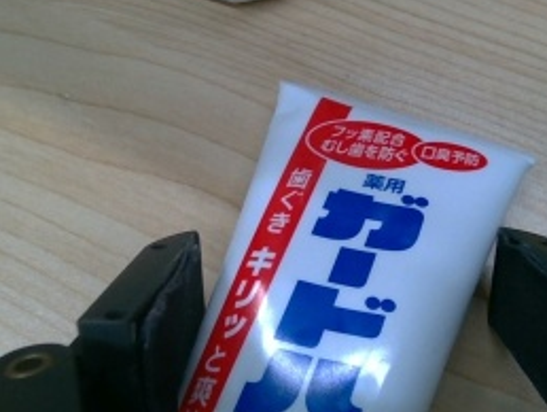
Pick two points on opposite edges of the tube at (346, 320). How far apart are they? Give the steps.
Actual size ≈ 4.5 cm
Edge pixels: (222, 277), (446, 356)
Apparent size = √((446 − 222)² + (356 − 277)²) = 238 px
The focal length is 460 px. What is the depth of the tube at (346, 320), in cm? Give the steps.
Distance from the camera = focal length × actual size / apparent size = 460 × 4.5 / 238 = 8.7 cm
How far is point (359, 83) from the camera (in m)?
0.123
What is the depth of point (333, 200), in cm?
9.8
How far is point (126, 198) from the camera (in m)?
0.118
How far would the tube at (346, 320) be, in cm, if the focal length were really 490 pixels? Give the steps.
Distance from the camera = focal length × actual size / apparent size = 490 × 4.5 / 238 = 9.3 cm
